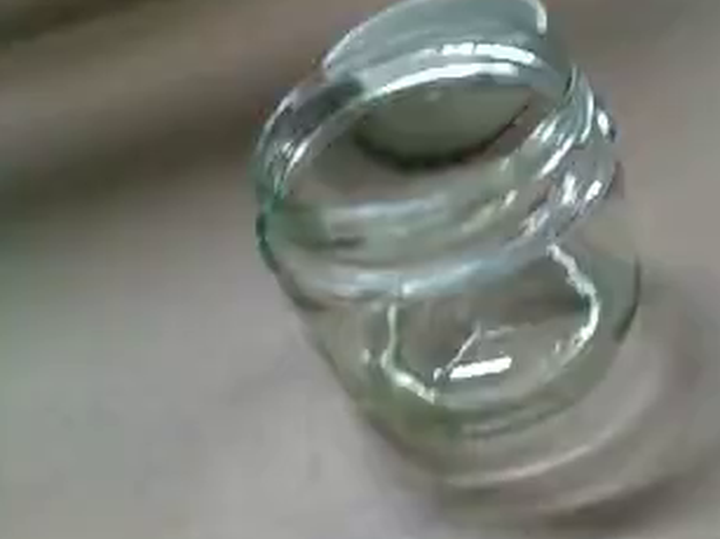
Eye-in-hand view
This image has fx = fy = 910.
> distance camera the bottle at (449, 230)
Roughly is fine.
184 mm.
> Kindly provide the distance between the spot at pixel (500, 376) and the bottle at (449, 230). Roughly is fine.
41 mm.
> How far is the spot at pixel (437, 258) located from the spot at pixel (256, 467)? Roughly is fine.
83 mm.
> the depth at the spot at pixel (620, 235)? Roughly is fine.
251 mm.
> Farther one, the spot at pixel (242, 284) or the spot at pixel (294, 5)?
The spot at pixel (294, 5).
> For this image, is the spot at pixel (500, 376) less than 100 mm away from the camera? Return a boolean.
False
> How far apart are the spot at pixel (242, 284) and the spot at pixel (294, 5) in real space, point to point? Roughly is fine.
213 mm.
